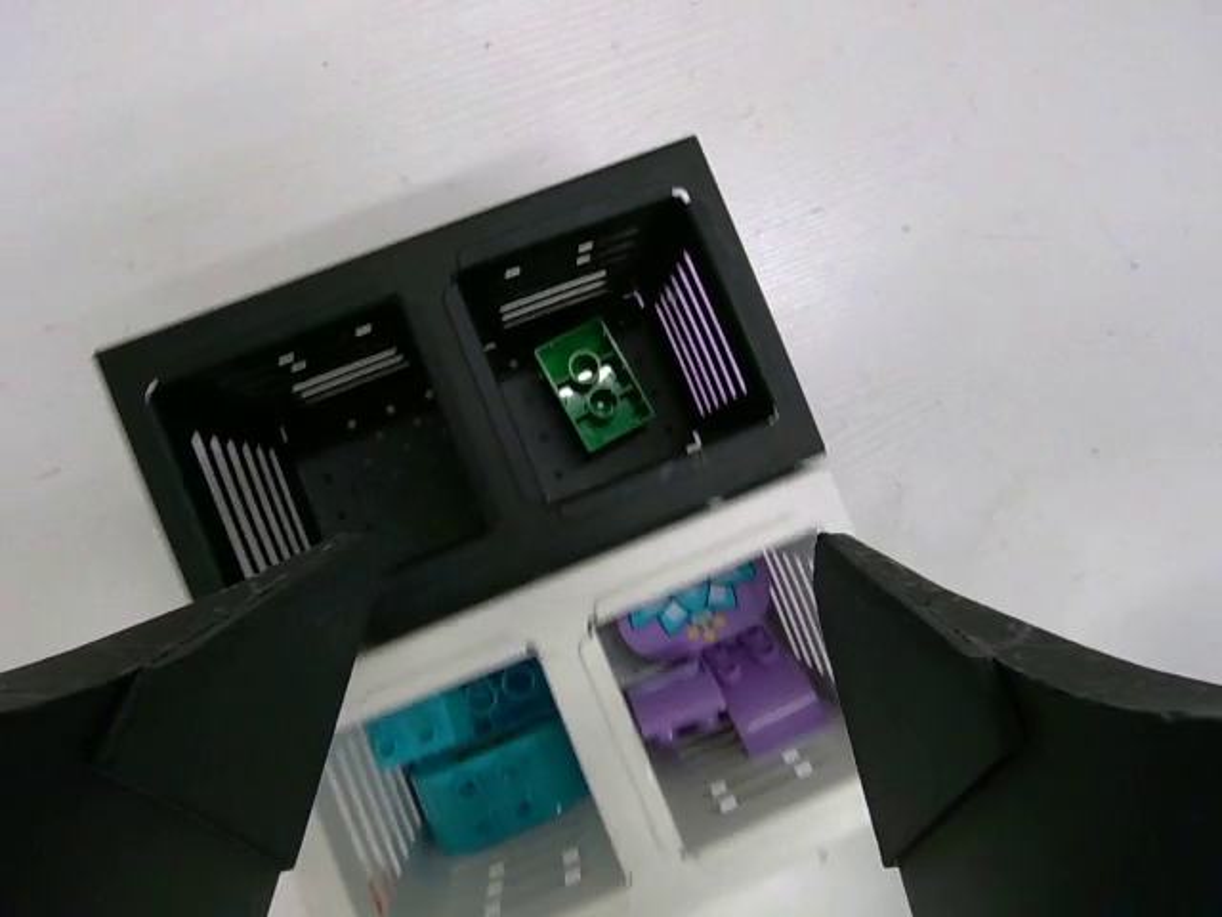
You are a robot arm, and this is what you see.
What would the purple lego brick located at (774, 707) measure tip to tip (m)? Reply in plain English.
My estimate is 0.044 m.
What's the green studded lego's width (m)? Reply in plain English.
It measures about 0.031 m.
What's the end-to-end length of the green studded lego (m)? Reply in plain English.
Maybe 0.050 m.
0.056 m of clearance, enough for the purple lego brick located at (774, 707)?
Yes.
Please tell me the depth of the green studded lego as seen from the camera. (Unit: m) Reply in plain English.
Approximately 0.305 m.
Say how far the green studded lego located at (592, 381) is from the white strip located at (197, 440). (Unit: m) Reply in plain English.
The distance is about 0.144 m.
